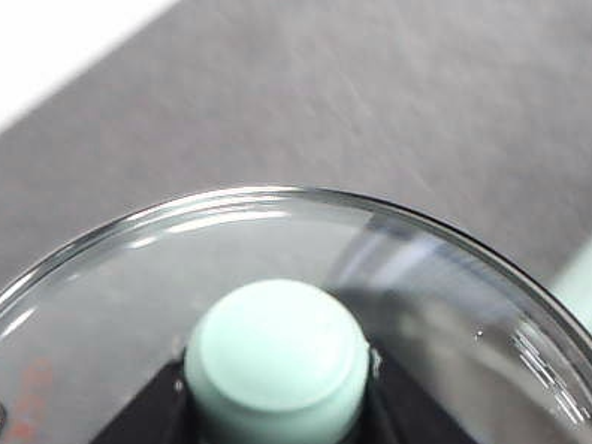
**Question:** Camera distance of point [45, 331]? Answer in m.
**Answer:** Around 0.155 m

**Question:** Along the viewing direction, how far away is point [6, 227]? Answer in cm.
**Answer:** Around 50.6 cm

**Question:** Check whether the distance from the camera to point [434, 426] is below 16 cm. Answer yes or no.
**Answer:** Yes

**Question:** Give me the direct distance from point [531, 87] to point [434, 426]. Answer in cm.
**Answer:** Around 49.7 cm

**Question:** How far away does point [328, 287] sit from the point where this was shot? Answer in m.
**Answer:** Around 0.160 m

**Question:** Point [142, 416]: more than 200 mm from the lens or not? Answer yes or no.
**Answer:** No

